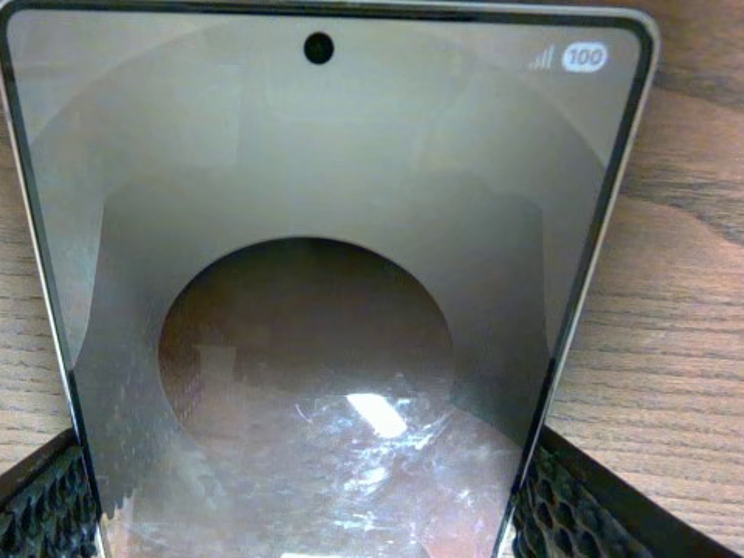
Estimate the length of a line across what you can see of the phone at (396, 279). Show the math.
True size ≈ 8.2 cm
Edges: (42, 278), (588, 280)
Size in pixels = √((588 - 42)² + (280 - 278)²) = 546 px
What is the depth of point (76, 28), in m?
0.06
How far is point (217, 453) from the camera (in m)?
0.09
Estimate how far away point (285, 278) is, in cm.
7.5
